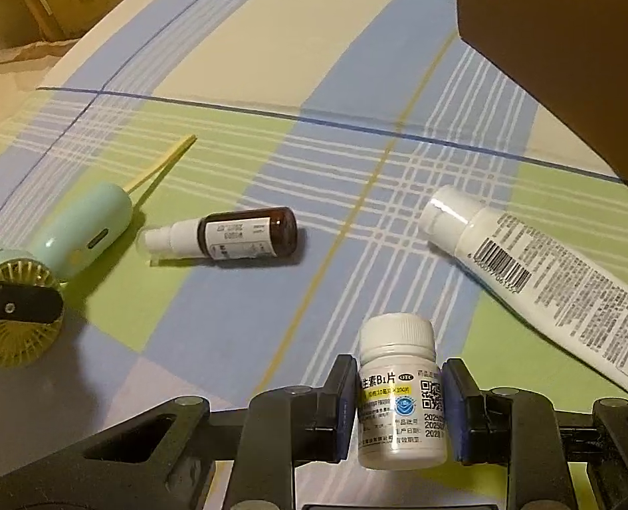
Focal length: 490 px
**Could you estimate how far the spot at pixel (26, 455) is from the camera in m?**
0.223 metres

**Could you estimate how far the spot at pixel (302, 309) is from the camera in m?**
0.233 metres

**Could you estimate how far the spot at pixel (255, 323) is from the camera in m?**
0.235 metres

**Could you estimate how far the spot at pixel (355, 137) is from the camera in m?**
0.290 metres

**Could you estimate how far the spot at pixel (450, 87) is from the camera in m?**
0.296 metres

**Could you estimate how far the spot at pixel (551, 133) is from the camera in m?**
0.255 metres

